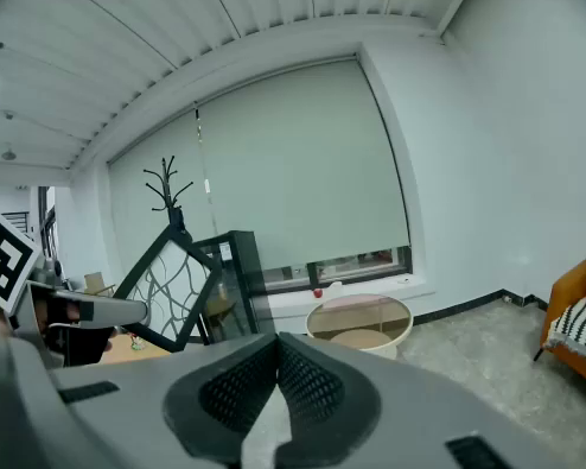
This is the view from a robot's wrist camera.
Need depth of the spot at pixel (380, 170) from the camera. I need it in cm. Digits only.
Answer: 141
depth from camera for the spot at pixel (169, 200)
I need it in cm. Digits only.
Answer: 116
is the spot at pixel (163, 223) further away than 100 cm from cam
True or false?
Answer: True
